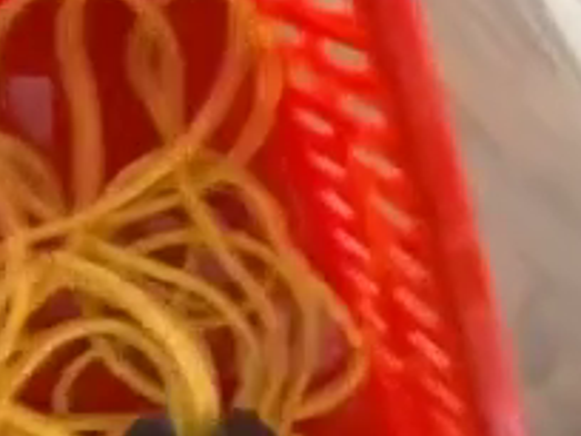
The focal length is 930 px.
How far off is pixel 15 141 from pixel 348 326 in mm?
65

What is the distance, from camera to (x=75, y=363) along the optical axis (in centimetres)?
15.7

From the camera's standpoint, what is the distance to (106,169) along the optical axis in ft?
0.499

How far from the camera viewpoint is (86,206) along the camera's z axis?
0.486 ft

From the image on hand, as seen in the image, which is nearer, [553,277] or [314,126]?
[314,126]

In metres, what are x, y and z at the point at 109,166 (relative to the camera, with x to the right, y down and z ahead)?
(-0.030, -0.009, 0.152)

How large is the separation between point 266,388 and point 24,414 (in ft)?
0.140

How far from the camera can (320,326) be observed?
0.541 ft

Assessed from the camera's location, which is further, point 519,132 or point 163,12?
point 519,132

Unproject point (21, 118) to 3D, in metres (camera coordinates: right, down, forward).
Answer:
(-0.044, -0.016, 0.148)

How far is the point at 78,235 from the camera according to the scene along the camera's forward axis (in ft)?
0.486

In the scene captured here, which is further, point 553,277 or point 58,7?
point 553,277

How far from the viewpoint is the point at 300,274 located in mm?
161

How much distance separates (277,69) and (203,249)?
0.032 meters

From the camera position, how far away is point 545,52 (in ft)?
0.529

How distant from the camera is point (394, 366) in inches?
6.35

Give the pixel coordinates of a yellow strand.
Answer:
[186, 388]
